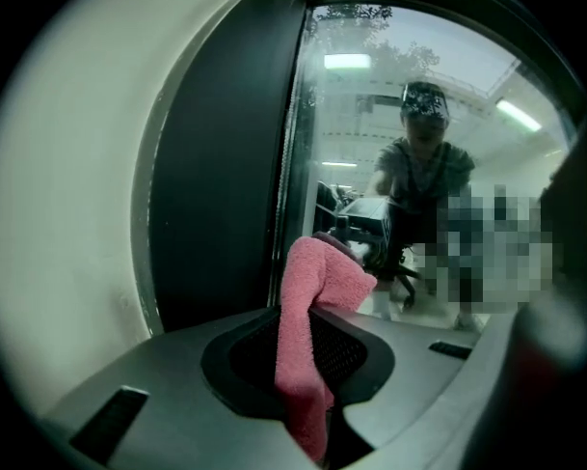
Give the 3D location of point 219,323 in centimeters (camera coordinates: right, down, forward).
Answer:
(-3.9, 4.7, 6.5)

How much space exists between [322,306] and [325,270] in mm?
27

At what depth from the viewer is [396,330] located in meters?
0.05

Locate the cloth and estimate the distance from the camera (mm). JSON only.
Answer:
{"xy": [297, 322], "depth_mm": 85}

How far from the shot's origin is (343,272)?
10.5 cm

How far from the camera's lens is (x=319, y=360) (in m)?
0.07

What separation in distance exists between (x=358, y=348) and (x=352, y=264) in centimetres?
6.5

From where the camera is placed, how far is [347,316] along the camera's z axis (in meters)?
0.08

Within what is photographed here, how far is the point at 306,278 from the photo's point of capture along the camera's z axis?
9.8 centimetres

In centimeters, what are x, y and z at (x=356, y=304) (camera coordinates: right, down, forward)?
(4.9, 5.4, 10.2)

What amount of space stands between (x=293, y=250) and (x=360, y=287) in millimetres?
60

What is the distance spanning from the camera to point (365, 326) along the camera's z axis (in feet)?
0.20

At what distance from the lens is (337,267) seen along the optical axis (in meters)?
0.11

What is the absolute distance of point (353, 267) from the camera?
0.351 ft
